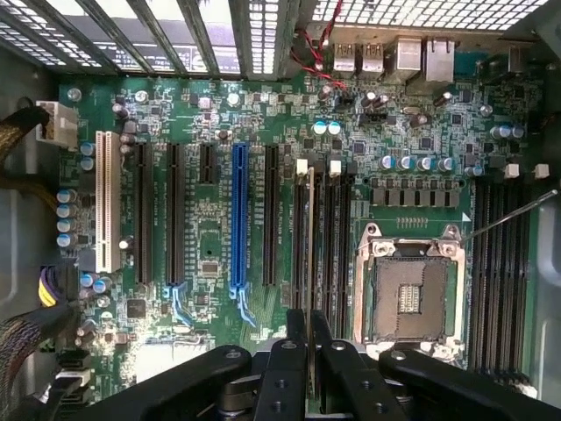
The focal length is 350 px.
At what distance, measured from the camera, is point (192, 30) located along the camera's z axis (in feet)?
0.521

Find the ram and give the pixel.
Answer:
(310, 238)

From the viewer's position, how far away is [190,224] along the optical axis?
0.225 m

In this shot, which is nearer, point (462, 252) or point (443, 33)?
point (443, 33)

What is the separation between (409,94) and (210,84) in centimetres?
13.1

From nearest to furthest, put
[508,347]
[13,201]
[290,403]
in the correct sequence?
1. [290,403]
2. [13,201]
3. [508,347]

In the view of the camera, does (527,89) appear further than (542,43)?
Yes

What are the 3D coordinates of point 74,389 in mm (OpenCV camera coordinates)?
(-127, 108, 211)

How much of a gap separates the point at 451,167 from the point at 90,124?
234 mm

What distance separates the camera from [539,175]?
217mm

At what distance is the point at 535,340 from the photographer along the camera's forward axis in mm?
237

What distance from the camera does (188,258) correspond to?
22.5 cm

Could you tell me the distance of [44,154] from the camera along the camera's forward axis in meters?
0.211

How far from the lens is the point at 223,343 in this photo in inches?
9.01

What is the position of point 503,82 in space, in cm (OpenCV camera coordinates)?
(15.1, -8.9, 23.0)

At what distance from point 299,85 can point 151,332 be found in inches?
7.46

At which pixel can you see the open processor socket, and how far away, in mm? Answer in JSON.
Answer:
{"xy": [409, 294], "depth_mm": 233}

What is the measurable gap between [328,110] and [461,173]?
100 mm

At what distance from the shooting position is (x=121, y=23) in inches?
6.09
